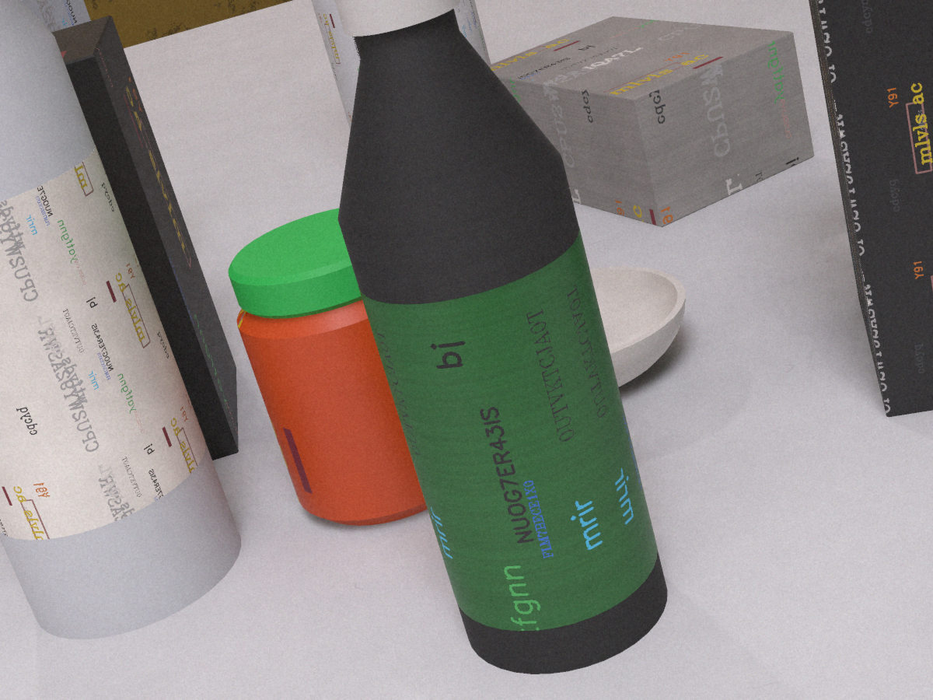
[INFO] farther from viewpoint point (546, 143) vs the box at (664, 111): The box at (664, 111)
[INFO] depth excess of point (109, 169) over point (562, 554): 15.2cm
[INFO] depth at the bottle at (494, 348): 37.7cm
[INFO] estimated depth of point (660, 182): 70.3cm
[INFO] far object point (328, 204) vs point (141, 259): Point (328, 204)
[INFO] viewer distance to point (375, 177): 37.0cm
